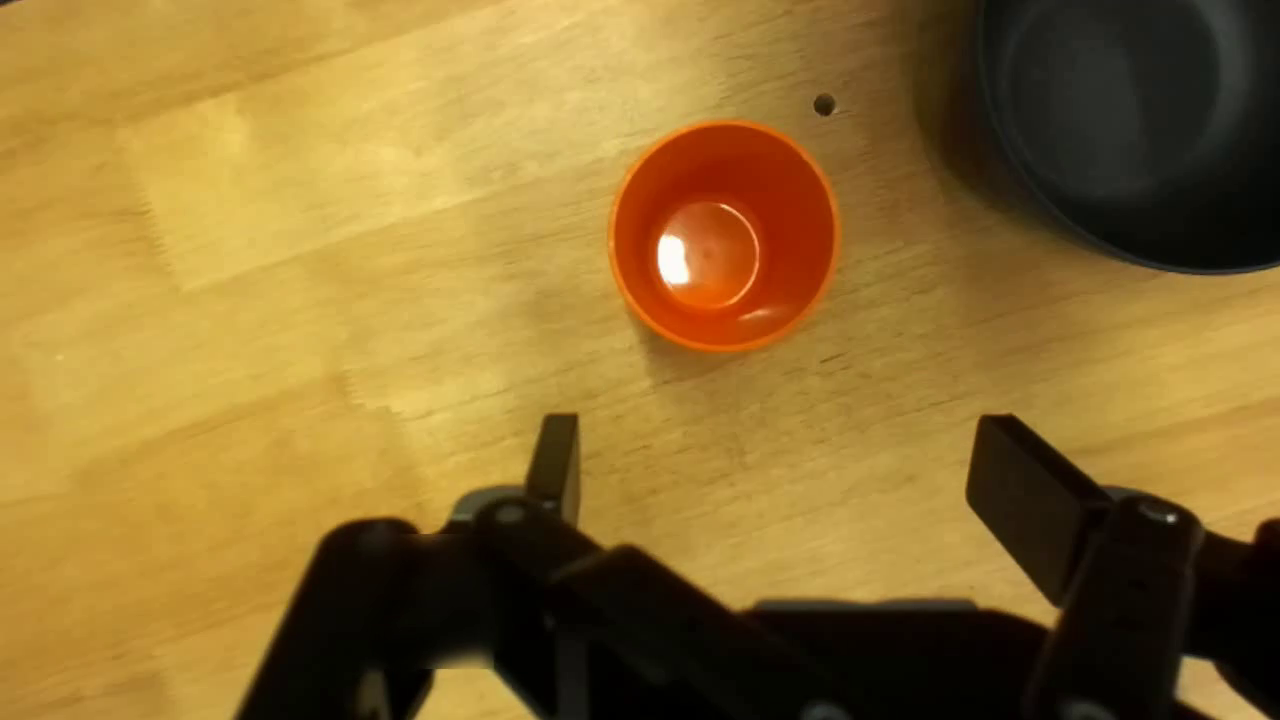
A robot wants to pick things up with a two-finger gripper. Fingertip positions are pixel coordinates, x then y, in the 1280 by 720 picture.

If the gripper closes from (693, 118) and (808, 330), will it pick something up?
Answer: Yes

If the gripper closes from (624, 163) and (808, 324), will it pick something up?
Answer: Yes

